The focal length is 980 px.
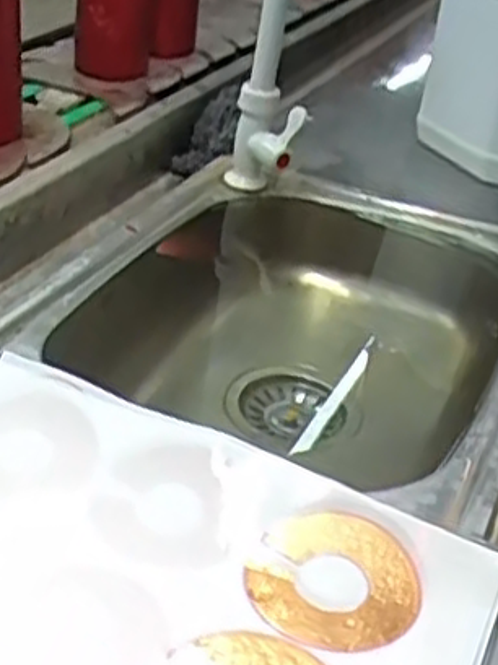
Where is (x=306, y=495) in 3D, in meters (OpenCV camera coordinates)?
(0.030, 0.086, 0.517)

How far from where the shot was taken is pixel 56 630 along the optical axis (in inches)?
17.09

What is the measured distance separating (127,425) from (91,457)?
2.9 centimetres

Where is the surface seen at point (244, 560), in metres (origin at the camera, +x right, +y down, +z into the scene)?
(-0.002, 0.114, 0.485)

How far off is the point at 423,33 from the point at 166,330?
3.020 ft

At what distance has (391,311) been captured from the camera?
81.5cm

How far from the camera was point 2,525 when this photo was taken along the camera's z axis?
495 mm

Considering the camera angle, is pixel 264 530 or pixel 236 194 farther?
pixel 236 194

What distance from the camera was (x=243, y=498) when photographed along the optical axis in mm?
518

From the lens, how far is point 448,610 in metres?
0.465

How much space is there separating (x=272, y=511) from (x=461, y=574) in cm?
9.9

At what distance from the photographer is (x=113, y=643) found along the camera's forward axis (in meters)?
0.429

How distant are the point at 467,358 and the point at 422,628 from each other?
0.370 metres

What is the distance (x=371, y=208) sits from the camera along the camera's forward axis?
3.140ft

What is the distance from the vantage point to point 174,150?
1.094 meters

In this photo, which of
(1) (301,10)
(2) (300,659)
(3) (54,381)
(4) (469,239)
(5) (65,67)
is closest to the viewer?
(2) (300,659)

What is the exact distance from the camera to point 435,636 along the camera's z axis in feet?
1.488

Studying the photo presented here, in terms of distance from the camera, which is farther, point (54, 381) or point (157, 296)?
point (157, 296)

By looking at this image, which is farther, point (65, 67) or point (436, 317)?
point (65, 67)

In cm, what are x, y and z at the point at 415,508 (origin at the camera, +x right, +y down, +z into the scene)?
(9.2, 9.8, 54.5)

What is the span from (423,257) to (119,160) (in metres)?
0.302

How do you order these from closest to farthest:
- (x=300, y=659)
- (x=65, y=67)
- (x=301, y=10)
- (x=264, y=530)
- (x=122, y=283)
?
1. (x=300, y=659)
2. (x=264, y=530)
3. (x=122, y=283)
4. (x=65, y=67)
5. (x=301, y=10)

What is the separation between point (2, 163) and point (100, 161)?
10.1 cm
